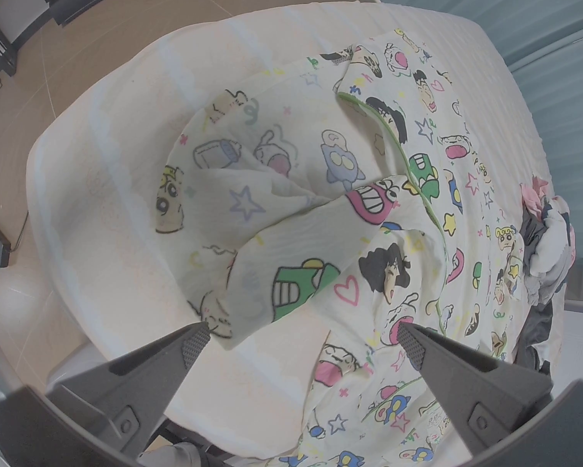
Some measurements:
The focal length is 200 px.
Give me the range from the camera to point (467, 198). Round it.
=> 19 centimetres
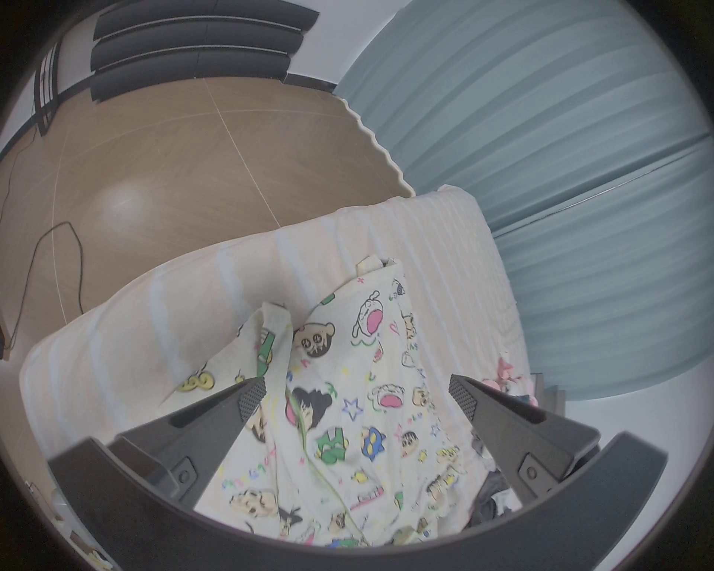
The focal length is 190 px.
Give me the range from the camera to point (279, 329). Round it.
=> 18 centimetres
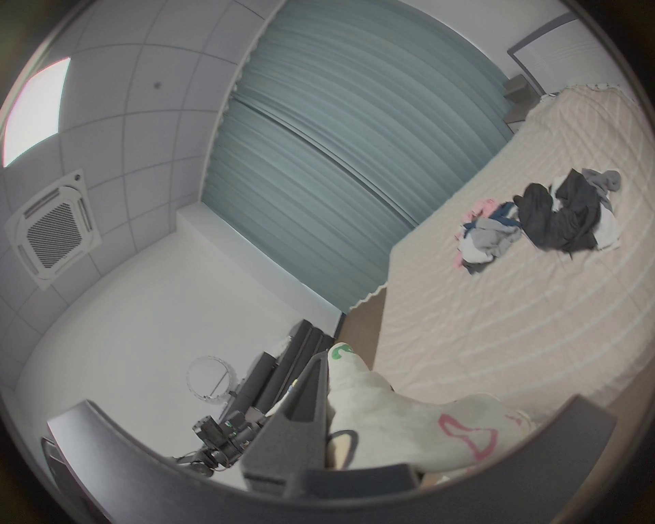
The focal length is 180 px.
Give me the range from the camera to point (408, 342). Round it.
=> 70 centimetres
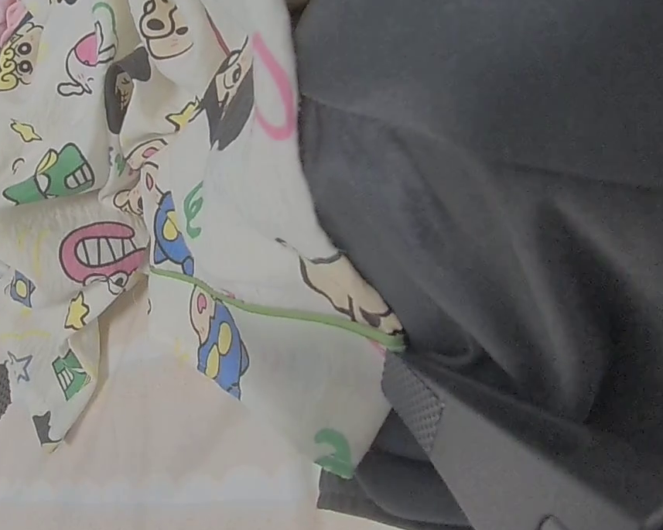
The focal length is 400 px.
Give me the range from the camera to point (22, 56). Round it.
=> 17 centimetres
